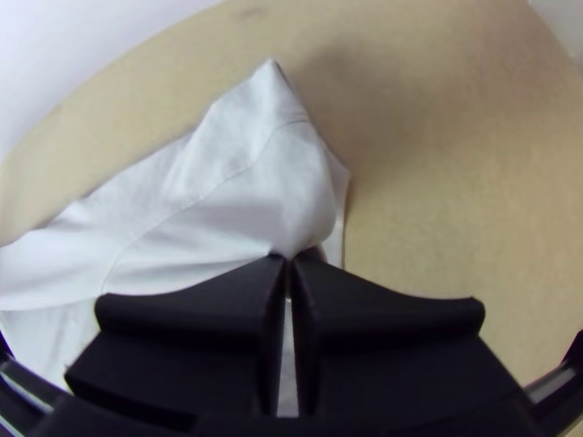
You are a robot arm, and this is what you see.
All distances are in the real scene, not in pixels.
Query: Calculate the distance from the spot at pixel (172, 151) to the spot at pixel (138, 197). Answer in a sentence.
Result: The spot at pixel (138, 197) lies at a distance from the spot at pixel (172, 151) of about 4.6 centimetres.
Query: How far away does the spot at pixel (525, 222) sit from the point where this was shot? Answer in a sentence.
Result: The camera sees the spot at pixel (525, 222) at a depth of 14.1 centimetres.
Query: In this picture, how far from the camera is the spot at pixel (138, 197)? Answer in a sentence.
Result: Seen from the camera, the spot at pixel (138, 197) lies at a depth of 19.5 centimetres.
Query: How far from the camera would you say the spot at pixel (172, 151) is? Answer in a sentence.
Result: From the lens, the spot at pixel (172, 151) is about 19.6 centimetres away.
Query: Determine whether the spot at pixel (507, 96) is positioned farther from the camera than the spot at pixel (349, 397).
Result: Yes.
